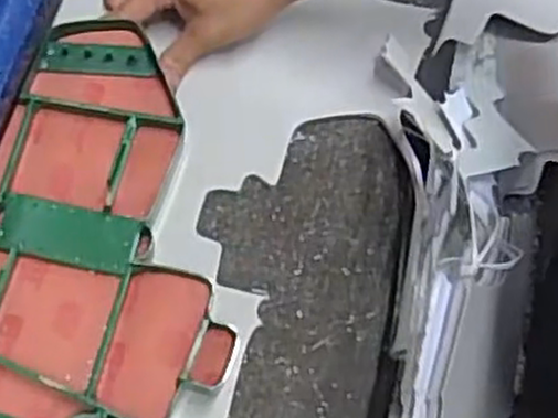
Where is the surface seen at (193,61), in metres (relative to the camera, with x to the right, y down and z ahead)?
(-0.065, -0.113, 0.629)

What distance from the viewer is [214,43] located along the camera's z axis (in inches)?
24.39

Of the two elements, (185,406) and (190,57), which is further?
(190,57)

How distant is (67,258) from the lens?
559 millimetres

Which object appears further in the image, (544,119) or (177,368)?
(544,119)

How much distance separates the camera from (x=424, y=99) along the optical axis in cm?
63.4

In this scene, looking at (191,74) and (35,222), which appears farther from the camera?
(191,74)

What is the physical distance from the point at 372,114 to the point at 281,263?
5.44 inches

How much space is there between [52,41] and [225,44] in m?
0.129

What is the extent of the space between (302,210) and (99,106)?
164mm

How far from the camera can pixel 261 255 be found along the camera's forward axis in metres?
0.601

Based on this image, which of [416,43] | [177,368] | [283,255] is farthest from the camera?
[416,43]

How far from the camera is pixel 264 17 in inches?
23.73

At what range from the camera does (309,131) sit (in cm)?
63.8

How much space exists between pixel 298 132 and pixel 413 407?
0.747 ft

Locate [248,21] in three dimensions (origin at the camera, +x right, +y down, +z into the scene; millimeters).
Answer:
(-23, -137, 604)

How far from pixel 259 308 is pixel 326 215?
0.285 feet

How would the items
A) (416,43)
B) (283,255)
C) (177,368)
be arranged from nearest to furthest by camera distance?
(177,368) → (283,255) → (416,43)

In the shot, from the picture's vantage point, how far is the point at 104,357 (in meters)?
0.534

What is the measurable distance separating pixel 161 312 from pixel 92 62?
0.634 feet

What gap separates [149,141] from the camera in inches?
23.72

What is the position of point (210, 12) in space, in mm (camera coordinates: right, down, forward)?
(-50, -142, 596)

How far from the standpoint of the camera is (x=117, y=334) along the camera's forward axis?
0.551 meters
